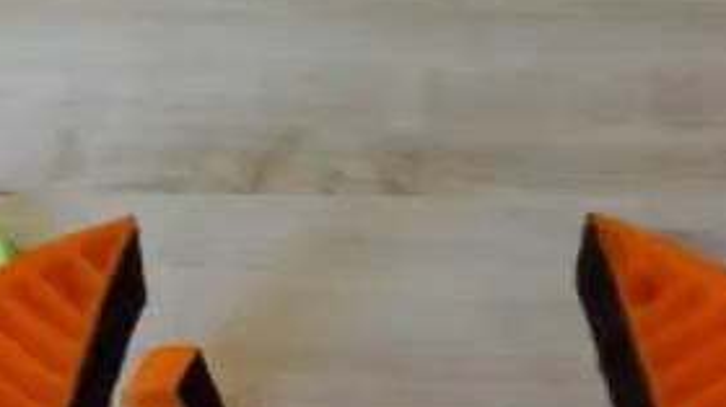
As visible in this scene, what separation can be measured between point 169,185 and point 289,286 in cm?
9.4

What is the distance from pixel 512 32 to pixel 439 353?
21.6 centimetres

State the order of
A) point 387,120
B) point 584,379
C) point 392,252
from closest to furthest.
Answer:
point 584,379 < point 392,252 < point 387,120

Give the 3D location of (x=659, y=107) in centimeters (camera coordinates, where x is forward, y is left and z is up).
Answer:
(52.6, -16.3, 5.3)

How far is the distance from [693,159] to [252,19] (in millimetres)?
270

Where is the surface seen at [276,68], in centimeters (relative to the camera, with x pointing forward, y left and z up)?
(55.7, 5.1, 8.0)

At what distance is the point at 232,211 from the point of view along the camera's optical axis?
50.0 cm

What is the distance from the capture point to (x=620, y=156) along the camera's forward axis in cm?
50.9

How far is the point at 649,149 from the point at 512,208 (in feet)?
0.28

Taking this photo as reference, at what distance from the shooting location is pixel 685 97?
20.88 inches

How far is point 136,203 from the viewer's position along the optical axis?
50.6cm

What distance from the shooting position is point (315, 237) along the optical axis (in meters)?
0.49

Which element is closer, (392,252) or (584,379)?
(584,379)

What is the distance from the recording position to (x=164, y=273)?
480mm

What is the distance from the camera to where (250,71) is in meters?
0.56

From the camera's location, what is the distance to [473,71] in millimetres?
550

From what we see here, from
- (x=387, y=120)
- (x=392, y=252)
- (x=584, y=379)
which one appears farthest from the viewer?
(x=387, y=120)

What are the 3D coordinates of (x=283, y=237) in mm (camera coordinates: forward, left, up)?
(489, 41, -17)

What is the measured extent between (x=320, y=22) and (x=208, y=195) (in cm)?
14.1

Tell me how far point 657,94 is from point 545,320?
159mm

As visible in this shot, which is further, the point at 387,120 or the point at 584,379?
the point at 387,120

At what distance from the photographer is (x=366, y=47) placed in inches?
22.19
